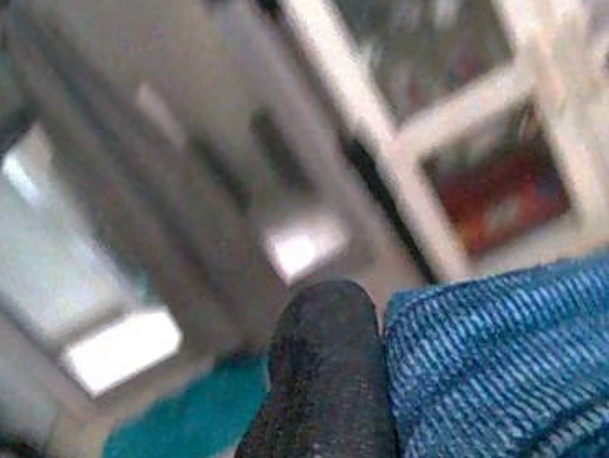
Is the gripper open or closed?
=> The gripper appears to be closed on the blue fabric.
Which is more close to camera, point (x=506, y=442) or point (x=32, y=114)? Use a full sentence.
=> Looking at point (x=506, y=442) and point (x=32, y=114), what sits nearer the lens is point (x=506, y=442).
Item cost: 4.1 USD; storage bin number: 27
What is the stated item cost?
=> The stated item cost is 4.1 USD.
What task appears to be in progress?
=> Handling a piece of clothing.
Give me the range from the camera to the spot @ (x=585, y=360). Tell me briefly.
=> From the lens, the spot @ (x=585, y=360) is about 6 cm away.
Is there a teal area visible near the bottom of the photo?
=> Yes, a teal area is visible near the bottom.
